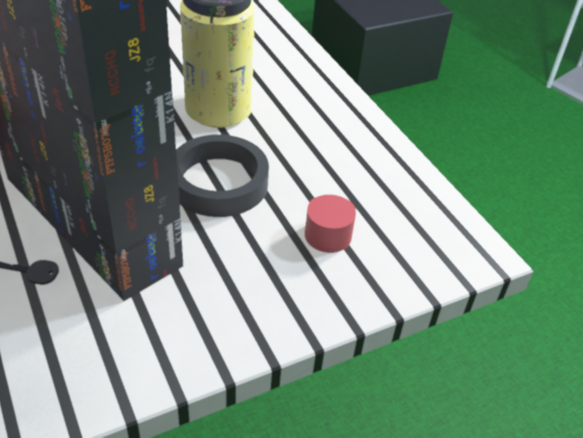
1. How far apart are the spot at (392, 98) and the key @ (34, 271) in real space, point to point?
About 196.7 cm.
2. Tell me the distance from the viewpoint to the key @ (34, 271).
About 61.3 cm.
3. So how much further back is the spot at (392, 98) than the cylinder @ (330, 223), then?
About 180.2 cm.
